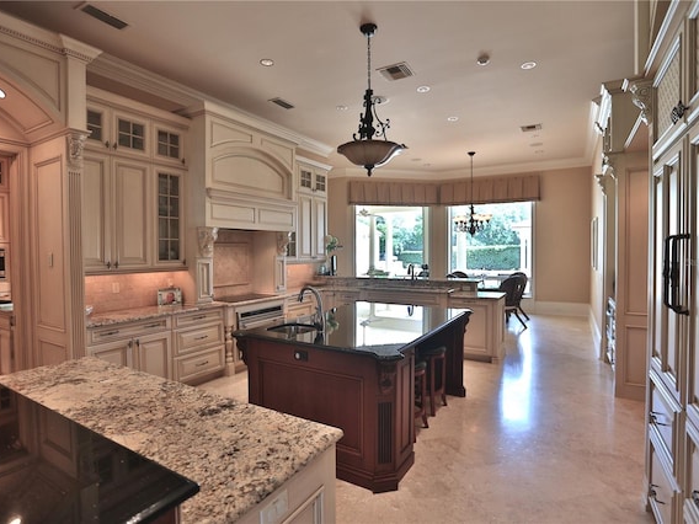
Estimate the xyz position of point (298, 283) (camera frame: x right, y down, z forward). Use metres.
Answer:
(-0.83, 0.35, 6.41)

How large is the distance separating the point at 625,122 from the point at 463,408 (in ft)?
10.7

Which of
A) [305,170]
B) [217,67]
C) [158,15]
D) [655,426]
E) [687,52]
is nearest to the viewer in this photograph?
[687,52]

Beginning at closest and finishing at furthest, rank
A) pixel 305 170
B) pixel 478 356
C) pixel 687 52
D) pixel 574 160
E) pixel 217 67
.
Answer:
pixel 687 52 → pixel 217 67 → pixel 478 356 → pixel 305 170 → pixel 574 160

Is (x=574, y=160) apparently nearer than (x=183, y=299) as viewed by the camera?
No

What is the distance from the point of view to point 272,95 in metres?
4.69

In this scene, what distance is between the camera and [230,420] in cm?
125

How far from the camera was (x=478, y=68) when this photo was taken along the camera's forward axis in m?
4.08

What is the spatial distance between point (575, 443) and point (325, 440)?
2.74 meters

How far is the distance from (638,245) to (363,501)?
355 cm

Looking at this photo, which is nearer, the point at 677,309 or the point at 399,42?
the point at 677,309

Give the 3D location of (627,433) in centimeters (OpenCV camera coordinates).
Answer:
(219, 136, 324)

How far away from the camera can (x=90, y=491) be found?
2.29 feet

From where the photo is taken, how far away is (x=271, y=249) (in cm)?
544

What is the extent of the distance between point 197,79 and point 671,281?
14.2 feet

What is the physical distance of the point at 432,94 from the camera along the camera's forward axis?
15.5ft

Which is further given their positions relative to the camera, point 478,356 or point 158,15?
point 478,356

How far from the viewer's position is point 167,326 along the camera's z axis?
13.0 feet

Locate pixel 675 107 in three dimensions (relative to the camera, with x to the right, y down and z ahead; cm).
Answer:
(136, -65, 172)

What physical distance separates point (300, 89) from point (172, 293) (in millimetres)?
2731

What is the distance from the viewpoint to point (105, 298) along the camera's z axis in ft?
13.0

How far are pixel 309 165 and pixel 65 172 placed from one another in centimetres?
362

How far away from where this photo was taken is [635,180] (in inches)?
160
